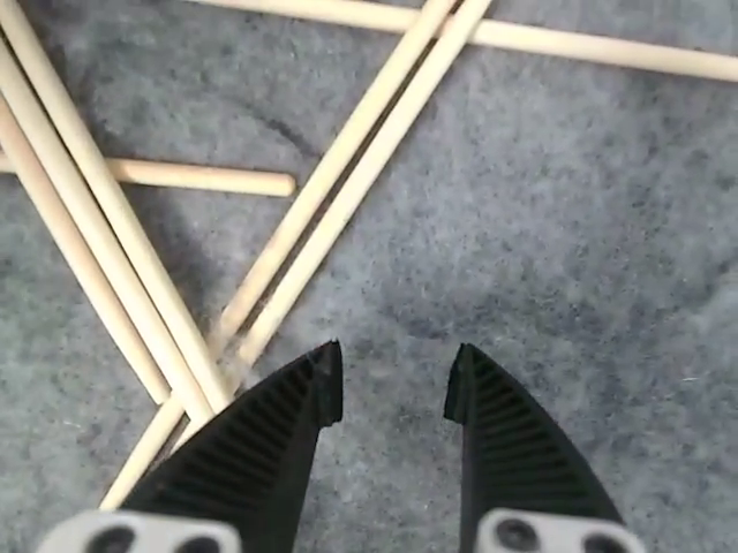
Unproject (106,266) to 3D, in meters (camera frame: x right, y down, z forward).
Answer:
(-0.065, -0.002, 0.123)

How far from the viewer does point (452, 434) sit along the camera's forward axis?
0.474 feet

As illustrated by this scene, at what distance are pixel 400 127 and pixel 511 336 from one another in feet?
0.208

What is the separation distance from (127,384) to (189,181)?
0.184 ft

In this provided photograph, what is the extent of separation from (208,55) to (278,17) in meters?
0.020

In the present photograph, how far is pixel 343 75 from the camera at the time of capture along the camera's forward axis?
13.3 cm

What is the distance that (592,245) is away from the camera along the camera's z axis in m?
0.142

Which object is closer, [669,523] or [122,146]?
[122,146]

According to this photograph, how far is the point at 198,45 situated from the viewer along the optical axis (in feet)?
0.424

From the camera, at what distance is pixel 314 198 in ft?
0.422

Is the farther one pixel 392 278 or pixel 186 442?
pixel 392 278

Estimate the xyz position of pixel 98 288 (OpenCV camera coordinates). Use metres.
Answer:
(-0.067, 0.003, 0.125)

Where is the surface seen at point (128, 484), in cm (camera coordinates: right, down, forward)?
(-6.7, 5.5, 13.9)

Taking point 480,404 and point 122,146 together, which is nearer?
point 480,404

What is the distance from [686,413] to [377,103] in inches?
4.75

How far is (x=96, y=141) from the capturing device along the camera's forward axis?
0.427 ft

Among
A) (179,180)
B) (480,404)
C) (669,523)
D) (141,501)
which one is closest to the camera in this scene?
(141,501)

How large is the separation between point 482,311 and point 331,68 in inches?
2.94

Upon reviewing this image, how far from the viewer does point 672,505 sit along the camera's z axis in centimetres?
15.1

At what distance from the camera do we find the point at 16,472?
0.138 m

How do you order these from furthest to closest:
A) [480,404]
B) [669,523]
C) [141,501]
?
[669,523] → [480,404] → [141,501]

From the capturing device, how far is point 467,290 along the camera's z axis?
141 millimetres

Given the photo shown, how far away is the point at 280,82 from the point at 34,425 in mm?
111
